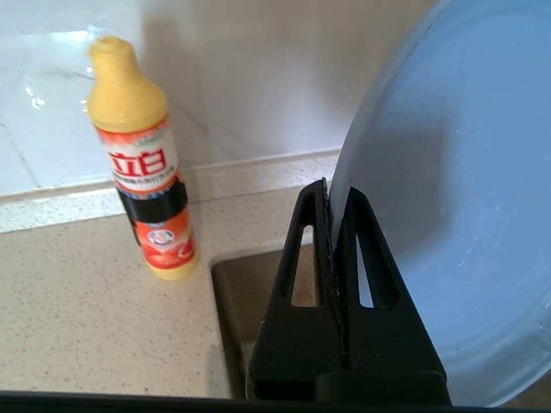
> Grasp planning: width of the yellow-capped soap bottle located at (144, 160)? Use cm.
5.8
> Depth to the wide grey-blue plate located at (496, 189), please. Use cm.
18.4
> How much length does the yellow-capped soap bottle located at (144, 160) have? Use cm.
23.8
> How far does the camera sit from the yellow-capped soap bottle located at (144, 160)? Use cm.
31.7
